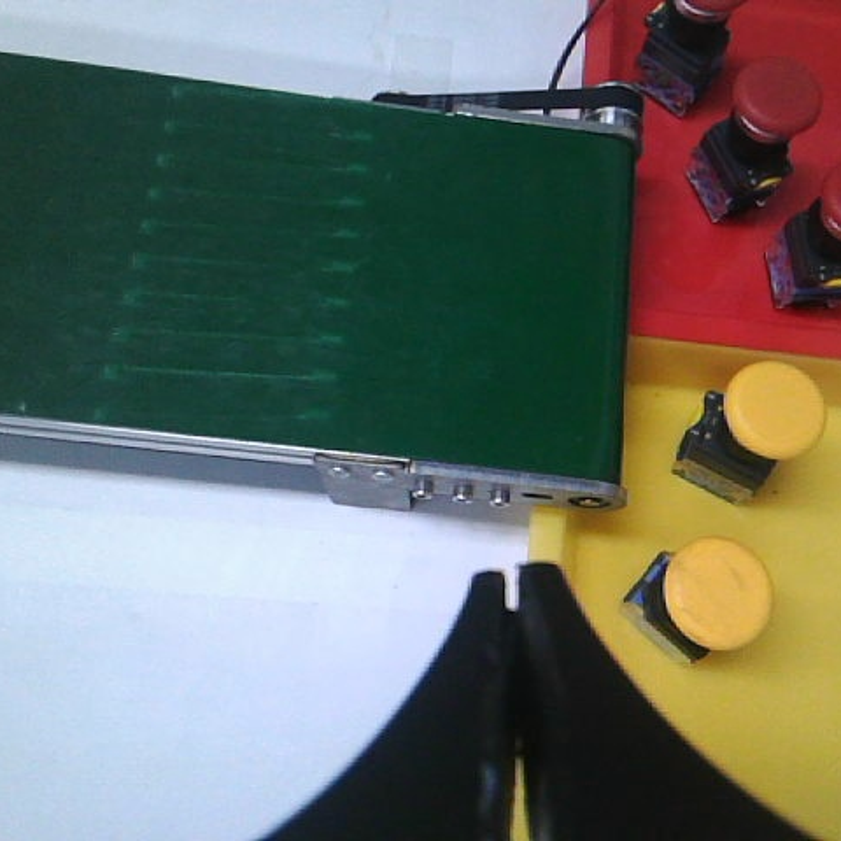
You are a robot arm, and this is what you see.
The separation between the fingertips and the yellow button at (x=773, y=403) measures 8.9 inches.
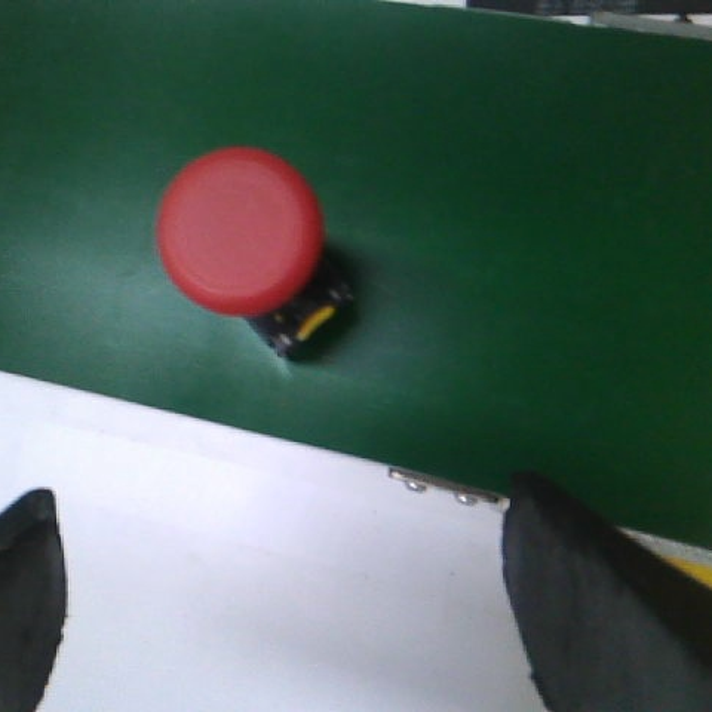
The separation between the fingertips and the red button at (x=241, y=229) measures 3.0 inches.
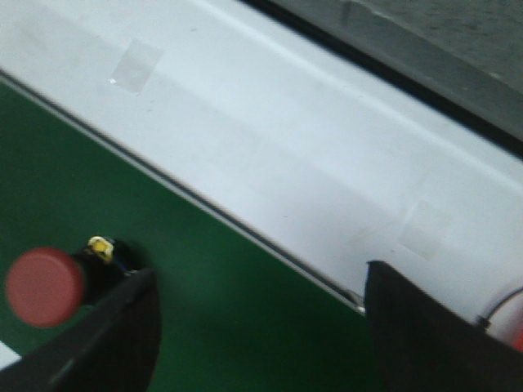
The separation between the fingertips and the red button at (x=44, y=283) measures 5.1 inches.
